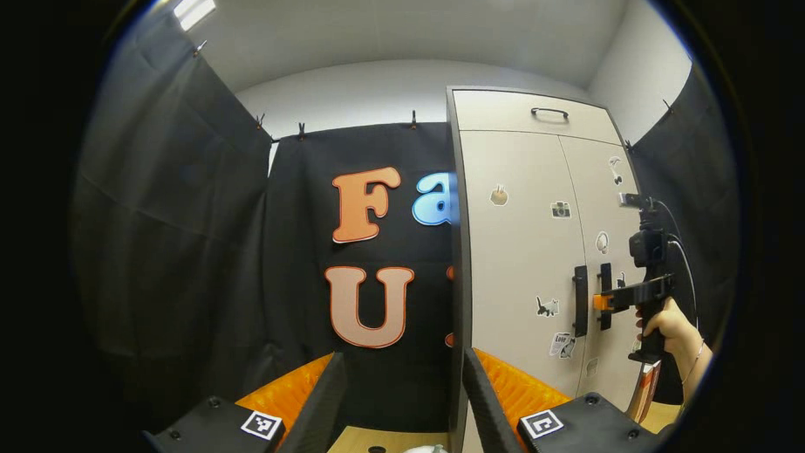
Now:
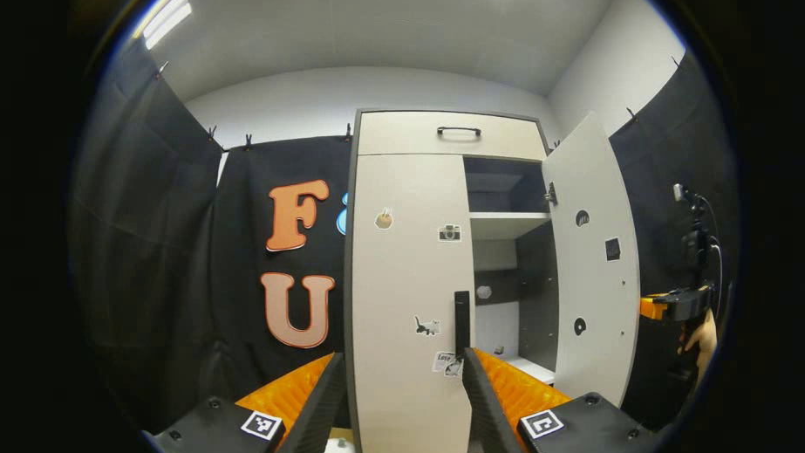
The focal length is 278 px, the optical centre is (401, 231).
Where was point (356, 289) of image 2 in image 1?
[475, 268]
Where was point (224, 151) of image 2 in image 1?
[274, 141]
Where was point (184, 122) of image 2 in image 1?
[228, 106]
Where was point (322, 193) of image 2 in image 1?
[393, 181]
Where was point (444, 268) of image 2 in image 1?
[559, 245]
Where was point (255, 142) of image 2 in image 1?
[310, 131]
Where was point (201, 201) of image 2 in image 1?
[251, 191]
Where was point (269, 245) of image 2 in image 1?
[336, 237]
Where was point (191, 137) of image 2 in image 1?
[237, 123]
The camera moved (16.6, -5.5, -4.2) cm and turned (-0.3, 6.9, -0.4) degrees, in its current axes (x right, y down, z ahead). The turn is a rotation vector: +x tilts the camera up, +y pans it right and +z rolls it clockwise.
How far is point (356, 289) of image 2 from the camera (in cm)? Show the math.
Match in image 1: (475, 268)
Lens distortion: too large to triangulate
Estimated depth ≈ 54.8 cm
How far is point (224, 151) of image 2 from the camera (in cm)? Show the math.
Match in image 1: (274, 141)
Lens distortion: too large to triangulate
Estimated depth ≈ 141.0 cm
